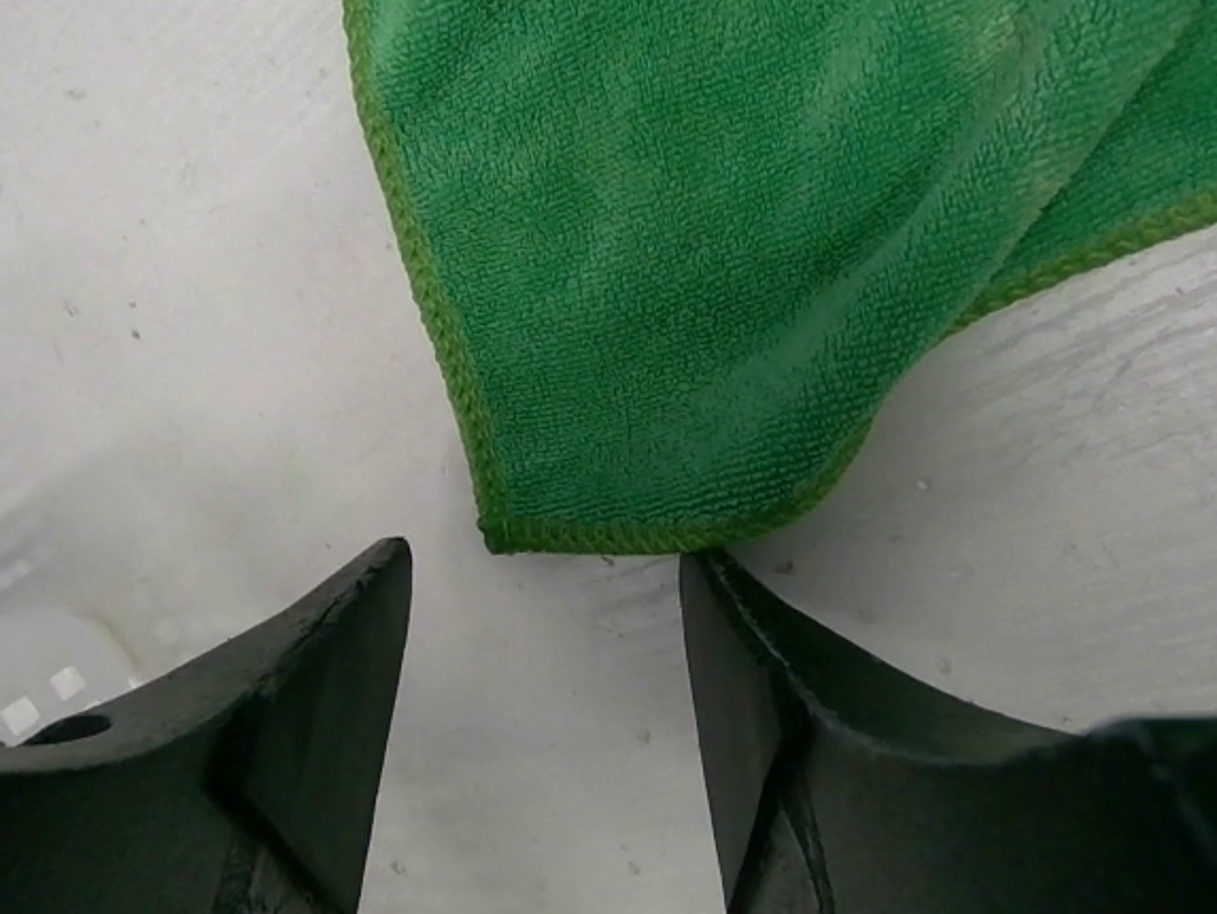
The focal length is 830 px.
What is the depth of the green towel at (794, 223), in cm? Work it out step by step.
Real size ≈ 12.2 cm
Edges: (393, 223), (1211, 223)
Size in pixels = 1211 − 393 = 818 px
Depth = focal length × real size ÷ size in pixels = 830 × 12.2 ÷ 818 = 12.4 cm
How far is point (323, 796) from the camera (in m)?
0.09
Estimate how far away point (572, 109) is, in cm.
13.1
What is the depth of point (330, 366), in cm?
16.5
